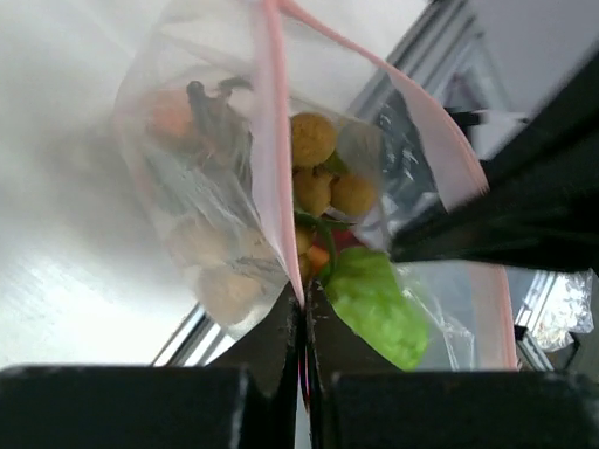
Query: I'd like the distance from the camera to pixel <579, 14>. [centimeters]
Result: Approximately 62.3 cm.
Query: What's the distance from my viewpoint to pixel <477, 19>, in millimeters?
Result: Approximately 713 mm.
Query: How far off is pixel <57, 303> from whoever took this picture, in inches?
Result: The camera is 14.8 in from pixel <57, 303>.
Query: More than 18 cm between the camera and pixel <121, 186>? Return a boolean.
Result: true
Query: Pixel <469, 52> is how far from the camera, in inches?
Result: 27.9 in, roughly.
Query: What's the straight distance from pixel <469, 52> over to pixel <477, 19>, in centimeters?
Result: Straight line: 5.6 cm.
